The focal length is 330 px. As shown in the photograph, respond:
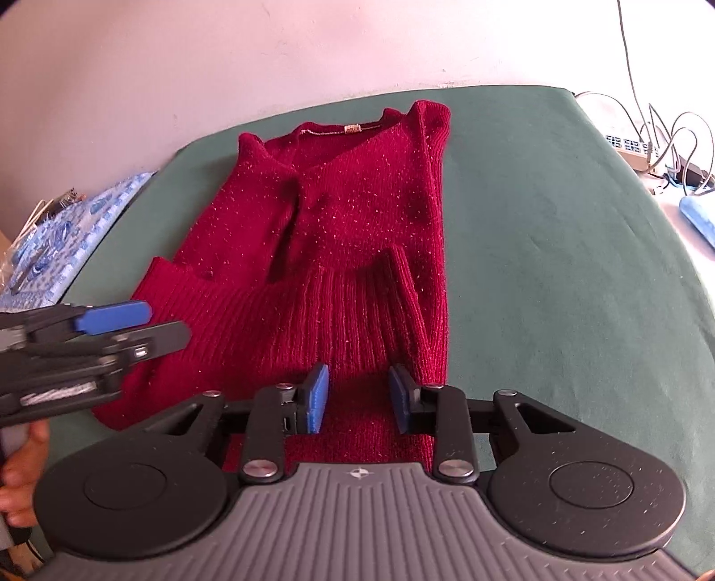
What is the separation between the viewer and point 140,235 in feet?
1.29

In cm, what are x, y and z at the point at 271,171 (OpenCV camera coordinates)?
(-9.6, -13.2, 32.9)

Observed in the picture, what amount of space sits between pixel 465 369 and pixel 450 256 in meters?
0.09

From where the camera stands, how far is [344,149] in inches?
14.92

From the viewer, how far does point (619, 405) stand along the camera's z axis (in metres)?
0.14

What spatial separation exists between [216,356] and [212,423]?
110 millimetres

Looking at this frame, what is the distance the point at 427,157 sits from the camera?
293 millimetres

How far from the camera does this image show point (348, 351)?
163 mm

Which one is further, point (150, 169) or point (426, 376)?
point (150, 169)

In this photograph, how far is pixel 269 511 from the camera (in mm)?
45

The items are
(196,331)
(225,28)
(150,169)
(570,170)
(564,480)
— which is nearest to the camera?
(564,480)

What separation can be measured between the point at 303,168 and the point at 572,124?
0.36 metres

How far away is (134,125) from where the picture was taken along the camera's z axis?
585 millimetres

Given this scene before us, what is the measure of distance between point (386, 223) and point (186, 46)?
598 mm

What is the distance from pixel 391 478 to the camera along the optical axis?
0.06 metres

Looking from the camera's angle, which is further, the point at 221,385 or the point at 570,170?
the point at 570,170

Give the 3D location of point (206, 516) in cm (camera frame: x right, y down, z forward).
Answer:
(-2.5, 3.6, 4.1)

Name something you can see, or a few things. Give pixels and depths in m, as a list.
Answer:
- red knitted sweater (340,233): 0.249 m
- green-covered bench (559,250): 0.218 m
